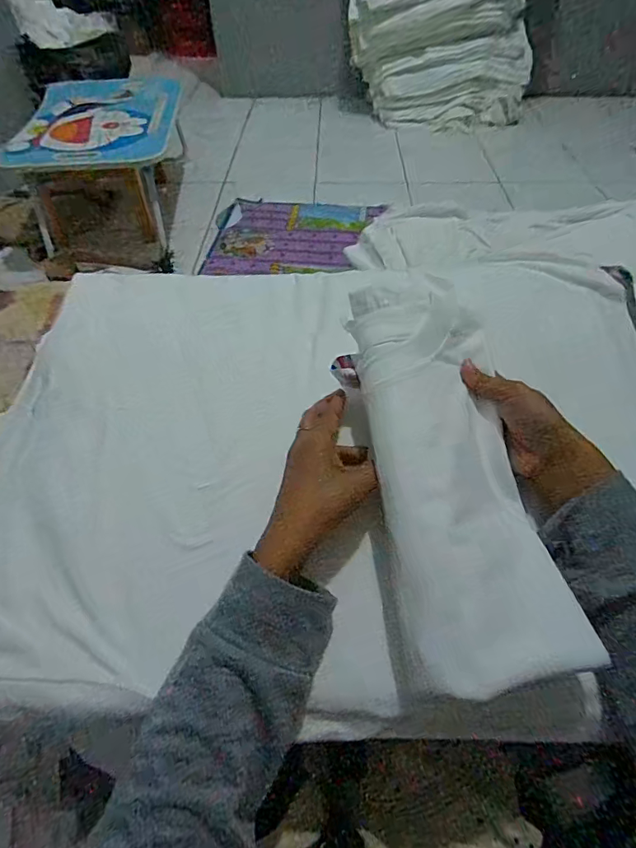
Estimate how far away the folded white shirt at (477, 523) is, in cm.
37.1
